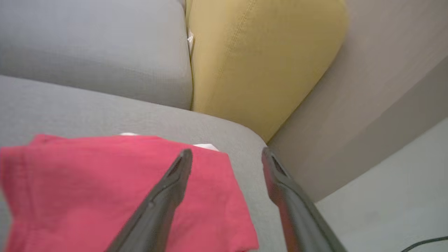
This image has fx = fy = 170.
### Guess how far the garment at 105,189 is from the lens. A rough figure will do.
around 12 centimeters

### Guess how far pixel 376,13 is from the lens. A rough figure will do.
around 37 centimeters

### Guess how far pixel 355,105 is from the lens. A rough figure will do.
around 40 centimeters

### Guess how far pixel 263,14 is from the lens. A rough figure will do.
around 34 centimeters

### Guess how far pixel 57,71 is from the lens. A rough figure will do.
around 38 centimeters

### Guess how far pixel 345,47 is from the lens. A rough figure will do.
around 43 centimeters

